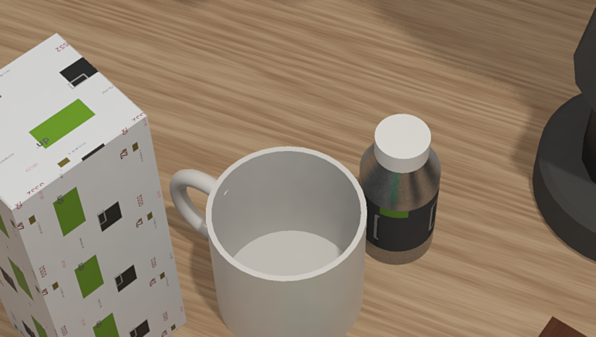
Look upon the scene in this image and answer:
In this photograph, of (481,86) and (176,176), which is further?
(481,86)

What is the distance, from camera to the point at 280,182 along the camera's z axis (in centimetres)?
71.0

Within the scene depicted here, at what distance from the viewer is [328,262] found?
2.420ft

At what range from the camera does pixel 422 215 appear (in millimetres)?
704

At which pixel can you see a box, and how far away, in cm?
(80, 205), 57.0 cm

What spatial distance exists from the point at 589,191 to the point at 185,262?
238 millimetres

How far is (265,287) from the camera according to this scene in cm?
64.6

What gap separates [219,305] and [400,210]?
116 mm

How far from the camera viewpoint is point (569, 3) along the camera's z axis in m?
0.86

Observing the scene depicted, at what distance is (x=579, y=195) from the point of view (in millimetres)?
724

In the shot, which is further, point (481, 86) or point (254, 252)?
point (481, 86)

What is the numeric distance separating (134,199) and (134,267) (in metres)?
0.05

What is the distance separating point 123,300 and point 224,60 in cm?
23.2

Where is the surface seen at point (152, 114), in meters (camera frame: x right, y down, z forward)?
(-0.093, -0.035, 0.809)

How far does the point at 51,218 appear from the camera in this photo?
22.08 inches

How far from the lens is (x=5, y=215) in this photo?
0.55m

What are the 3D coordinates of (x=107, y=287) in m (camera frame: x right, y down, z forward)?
(-0.095, 0.060, 0.633)

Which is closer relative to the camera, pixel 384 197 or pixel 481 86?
pixel 384 197

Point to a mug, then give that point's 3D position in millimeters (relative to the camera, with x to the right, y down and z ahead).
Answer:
(282, 236), at (-9, 41, 749)
